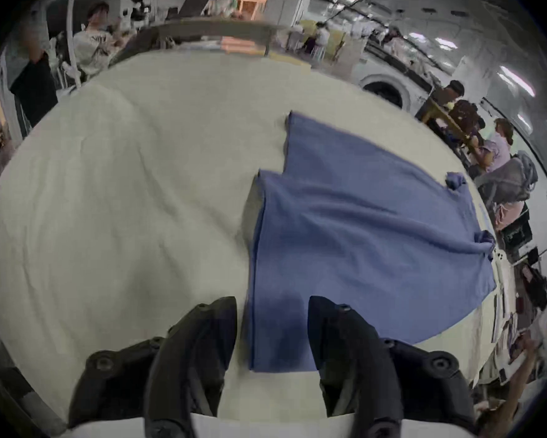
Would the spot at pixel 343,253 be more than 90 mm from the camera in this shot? yes
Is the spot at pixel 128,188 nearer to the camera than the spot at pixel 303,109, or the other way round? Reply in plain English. Out of the spot at pixel 303,109 and the spot at pixel 128,188, closest to the camera is the spot at pixel 128,188.
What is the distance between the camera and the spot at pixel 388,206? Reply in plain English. The estimated depth of the spot at pixel 388,206 from the camera is 210 mm.
